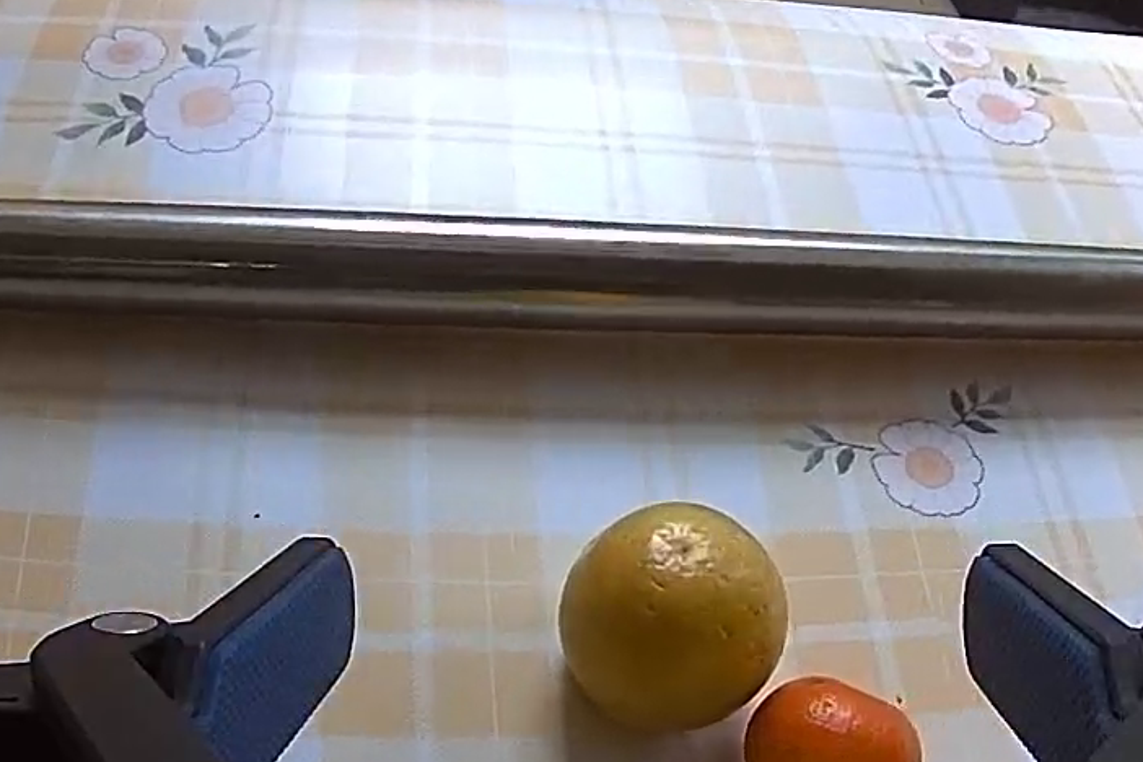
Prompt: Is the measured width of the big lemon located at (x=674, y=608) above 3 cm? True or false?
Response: true

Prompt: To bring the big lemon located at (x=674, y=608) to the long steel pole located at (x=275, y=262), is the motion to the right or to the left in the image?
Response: left

